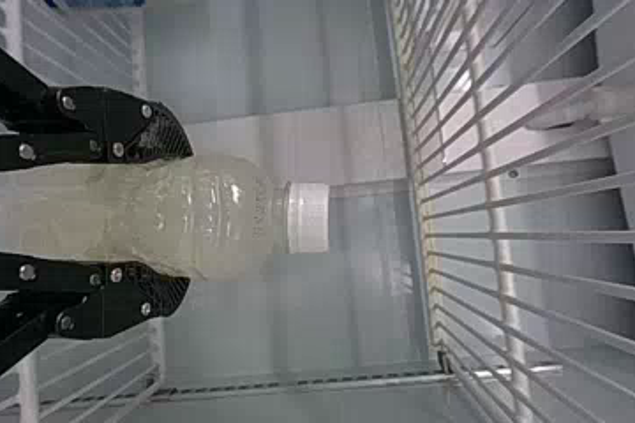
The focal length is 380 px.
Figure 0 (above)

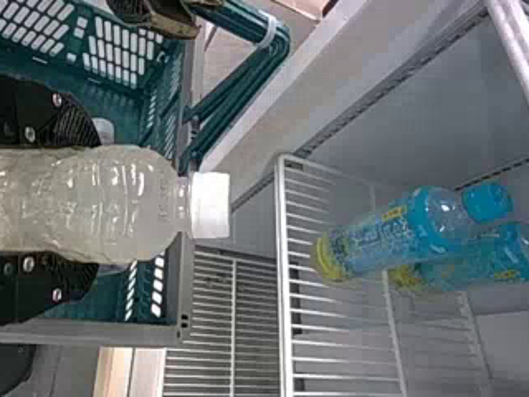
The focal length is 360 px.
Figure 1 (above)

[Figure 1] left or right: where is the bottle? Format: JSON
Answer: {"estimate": "right"}
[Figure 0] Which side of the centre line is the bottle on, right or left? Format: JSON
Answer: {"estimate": "left"}
